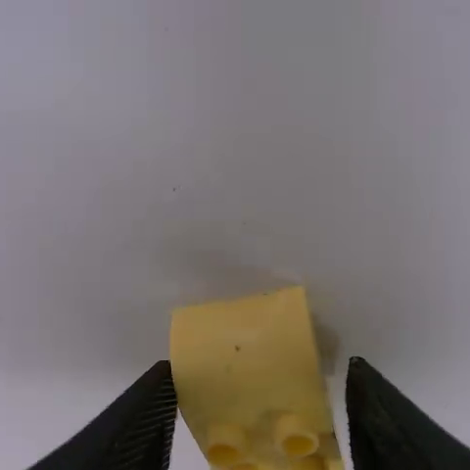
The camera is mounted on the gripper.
Query: In this image, how far are the gripper's fingertips from the yellow block?
Result: approximately 1.6 centimetres
